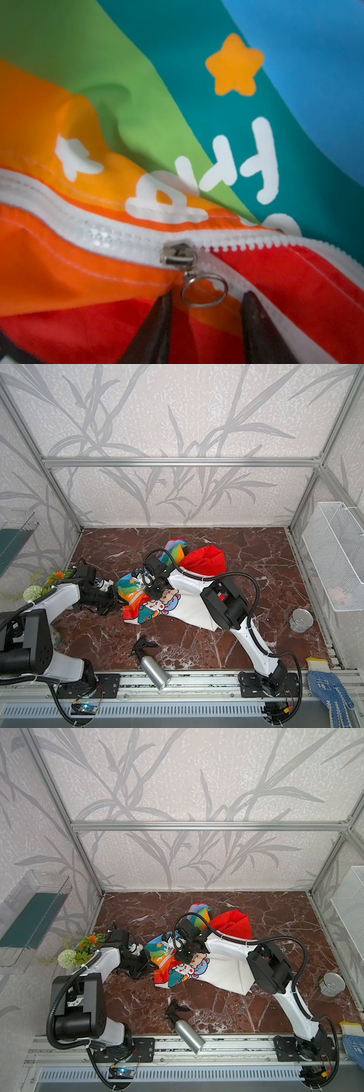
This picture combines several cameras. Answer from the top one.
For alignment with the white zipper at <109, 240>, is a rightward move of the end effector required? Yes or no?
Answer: No
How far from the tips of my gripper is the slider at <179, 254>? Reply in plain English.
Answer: 0.028 metres away.
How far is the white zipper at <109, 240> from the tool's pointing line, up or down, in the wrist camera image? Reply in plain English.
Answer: Target offset 0.031 metres up.
